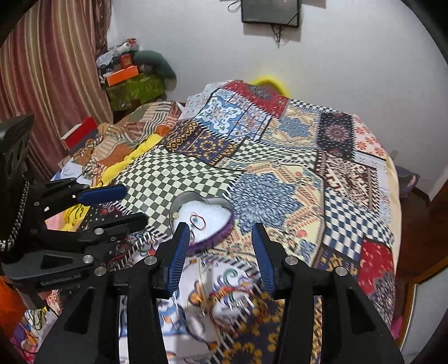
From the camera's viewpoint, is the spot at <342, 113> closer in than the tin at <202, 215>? nope
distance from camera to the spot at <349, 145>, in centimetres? 44.0 cm
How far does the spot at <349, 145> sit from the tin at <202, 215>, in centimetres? 52.2 cm
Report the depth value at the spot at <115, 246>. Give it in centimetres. 24.3 cm
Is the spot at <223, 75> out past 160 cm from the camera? nope
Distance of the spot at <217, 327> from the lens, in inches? 5.6 in
